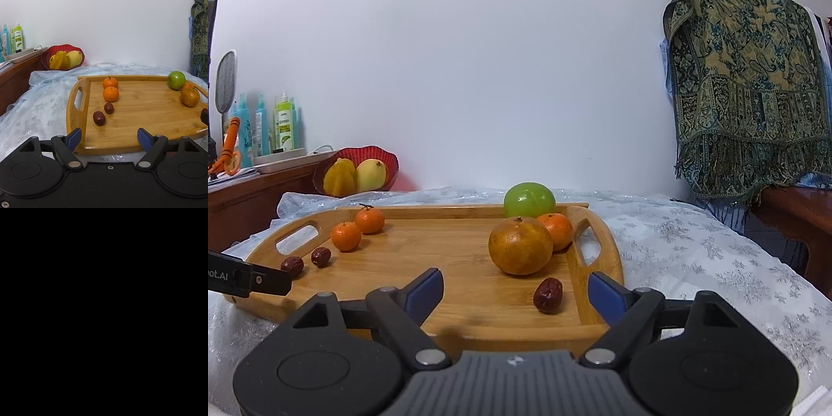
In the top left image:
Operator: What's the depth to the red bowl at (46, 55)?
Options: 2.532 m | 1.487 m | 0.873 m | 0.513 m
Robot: 0.513 m
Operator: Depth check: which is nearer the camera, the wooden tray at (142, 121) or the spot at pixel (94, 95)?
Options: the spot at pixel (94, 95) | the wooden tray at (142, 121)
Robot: the wooden tray at (142, 121)
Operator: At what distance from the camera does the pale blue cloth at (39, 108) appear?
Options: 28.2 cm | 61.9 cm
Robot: 28.2 cm
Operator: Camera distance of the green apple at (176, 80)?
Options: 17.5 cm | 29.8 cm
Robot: 29.8 cm
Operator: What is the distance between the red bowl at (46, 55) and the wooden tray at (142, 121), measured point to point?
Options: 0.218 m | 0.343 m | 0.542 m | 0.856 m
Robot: 0.542 m
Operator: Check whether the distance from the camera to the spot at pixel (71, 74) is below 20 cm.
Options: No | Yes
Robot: No
